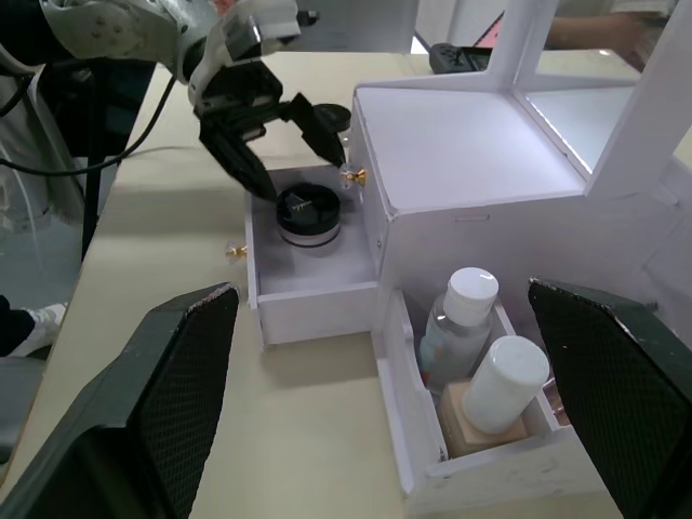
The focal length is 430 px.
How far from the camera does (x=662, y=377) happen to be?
6.2cm

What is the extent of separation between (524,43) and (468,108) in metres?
0.07

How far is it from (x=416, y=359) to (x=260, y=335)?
0.350ft

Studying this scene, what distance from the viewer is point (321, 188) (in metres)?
0.36

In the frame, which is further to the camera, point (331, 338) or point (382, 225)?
point (331, 338)

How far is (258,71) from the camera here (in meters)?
0.32

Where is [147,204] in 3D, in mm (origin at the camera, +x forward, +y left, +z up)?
(400, 189, 46)

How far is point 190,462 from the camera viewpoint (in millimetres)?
71

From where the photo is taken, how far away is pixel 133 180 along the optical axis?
42.7 centimetres

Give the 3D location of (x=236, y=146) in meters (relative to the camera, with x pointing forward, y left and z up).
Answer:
(0.318, 0.084, 0.080)

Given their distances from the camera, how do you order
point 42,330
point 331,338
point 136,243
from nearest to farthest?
point 331,338 → point 136,243 → point 42,330

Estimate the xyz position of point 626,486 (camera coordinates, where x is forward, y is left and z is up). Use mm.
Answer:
(70, -46, -38)

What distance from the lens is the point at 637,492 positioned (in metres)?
0.07

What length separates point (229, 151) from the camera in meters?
0.32

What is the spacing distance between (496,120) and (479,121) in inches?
0.51

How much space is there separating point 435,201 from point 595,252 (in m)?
0.12

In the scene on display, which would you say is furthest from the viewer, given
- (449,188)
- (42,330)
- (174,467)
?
(42,330)

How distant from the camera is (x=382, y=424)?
26.7 cm

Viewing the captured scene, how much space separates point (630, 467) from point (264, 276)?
28.9cm

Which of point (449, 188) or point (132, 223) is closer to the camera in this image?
point (449, 188)

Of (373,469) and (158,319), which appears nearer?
(158,319)

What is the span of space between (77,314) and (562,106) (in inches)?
15.55

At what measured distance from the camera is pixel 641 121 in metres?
0.20
